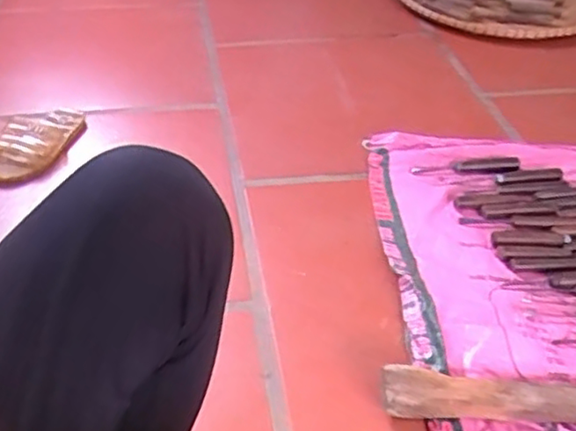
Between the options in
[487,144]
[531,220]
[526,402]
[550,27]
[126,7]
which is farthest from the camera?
[126,7]

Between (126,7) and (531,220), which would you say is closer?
(531,220)

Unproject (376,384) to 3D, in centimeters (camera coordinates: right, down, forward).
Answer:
(10.1, 19.4, 74.9)

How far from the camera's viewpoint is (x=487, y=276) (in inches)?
34.79

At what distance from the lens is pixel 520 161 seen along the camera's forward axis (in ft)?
3.448

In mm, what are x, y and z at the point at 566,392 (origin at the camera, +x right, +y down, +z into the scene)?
(297, 190, 712)

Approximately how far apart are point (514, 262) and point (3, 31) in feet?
4.330

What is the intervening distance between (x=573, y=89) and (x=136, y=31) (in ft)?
3.006

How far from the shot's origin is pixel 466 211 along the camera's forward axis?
0.978 m

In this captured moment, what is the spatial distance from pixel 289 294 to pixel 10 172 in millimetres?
486

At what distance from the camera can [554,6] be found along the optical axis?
1437 millimetres

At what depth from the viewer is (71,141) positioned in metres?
1.066

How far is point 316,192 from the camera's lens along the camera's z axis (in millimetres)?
1021

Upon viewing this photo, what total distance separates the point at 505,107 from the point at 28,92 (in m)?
1.020

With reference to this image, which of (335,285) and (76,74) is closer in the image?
(335,285)

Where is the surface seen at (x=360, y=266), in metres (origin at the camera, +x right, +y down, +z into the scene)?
(0.098, 0.070, 0.894)

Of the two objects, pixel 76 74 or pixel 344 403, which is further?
pixel 76 74

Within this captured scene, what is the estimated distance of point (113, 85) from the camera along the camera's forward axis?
1360 millimetres

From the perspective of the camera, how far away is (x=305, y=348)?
2.606 ft

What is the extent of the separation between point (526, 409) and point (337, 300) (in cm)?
25.5

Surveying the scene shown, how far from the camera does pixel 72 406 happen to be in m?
0.353

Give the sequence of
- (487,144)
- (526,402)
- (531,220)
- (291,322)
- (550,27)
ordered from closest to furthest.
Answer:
(526,402)
(291,322)
(531,220)
(487,144)
(550,27)

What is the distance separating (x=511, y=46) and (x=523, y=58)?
34mm
